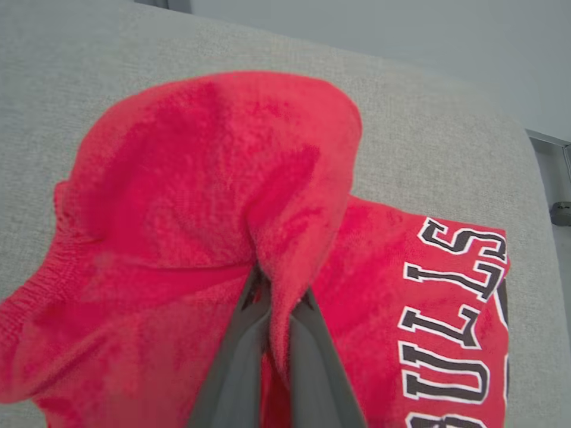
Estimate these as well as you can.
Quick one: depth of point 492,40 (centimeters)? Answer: 52.2 centimeters.
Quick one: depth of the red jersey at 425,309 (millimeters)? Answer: 166 millimeters.
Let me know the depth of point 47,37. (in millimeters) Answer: 225 millimeters.
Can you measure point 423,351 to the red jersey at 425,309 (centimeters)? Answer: 2.2 centimeters.
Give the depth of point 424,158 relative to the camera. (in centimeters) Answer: 24.8 centimeters.
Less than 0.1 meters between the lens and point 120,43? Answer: No.
